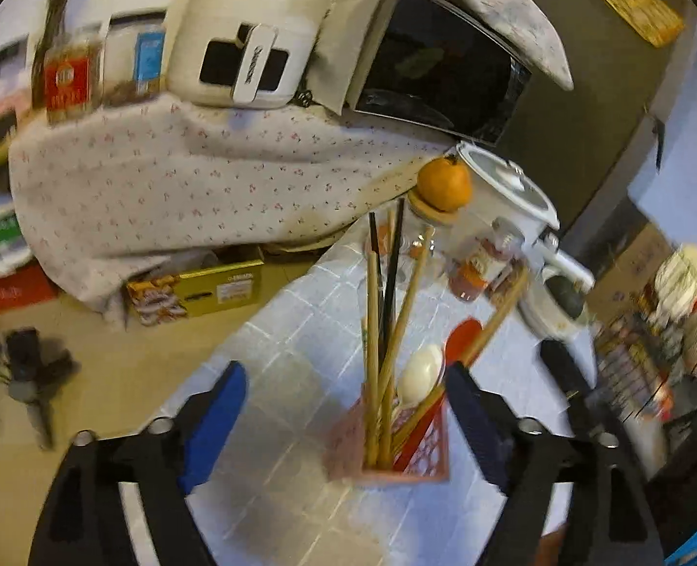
What's the camera depth reading for the surface at 334,127? Approx. 480 millimeters
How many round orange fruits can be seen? One
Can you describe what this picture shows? A gripper is over a cluttered kitchen table with a pink holder full of chopsticks and spoons, along with jars, a pot and kitchen appliances in the background.
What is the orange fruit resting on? The orange fruit is on top of a jar.
So which is further, the white tiled table at pixel 289,359 or the white spoon at pixel 421,367? The white tiled table
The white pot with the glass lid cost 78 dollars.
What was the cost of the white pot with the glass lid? 78 dollars
Of the red spoon at pixel 462,337 and the surface at 138,145, which sits deeper in the scene? The surface at 138,145
Are the camera and the spot at pixel 565,365 more than 50 millimeters apart? Write 1 for yes and 0 for no. 1
